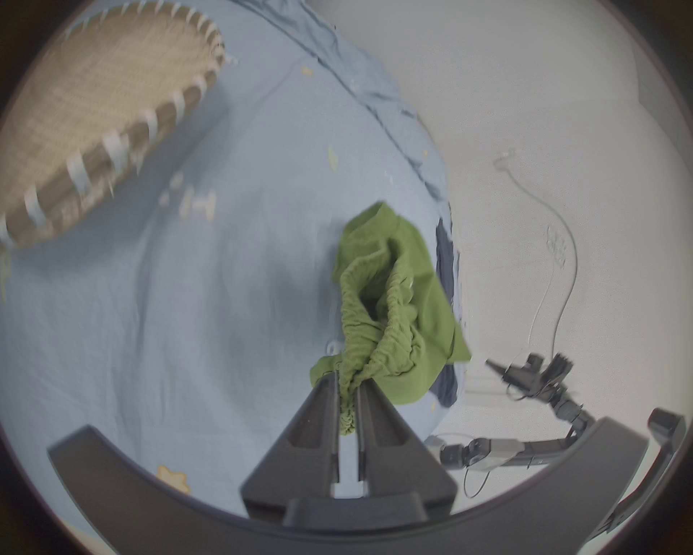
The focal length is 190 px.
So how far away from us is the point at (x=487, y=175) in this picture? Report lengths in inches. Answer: 36.6 in.
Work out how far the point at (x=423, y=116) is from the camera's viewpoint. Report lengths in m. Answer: 1.164 m.
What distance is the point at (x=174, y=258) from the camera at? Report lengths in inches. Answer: 4.4 in.
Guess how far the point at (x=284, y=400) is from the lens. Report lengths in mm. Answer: 164 mm.
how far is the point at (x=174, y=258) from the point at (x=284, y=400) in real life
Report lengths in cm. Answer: 16.4 cm.
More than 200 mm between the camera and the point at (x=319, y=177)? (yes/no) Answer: Yes.
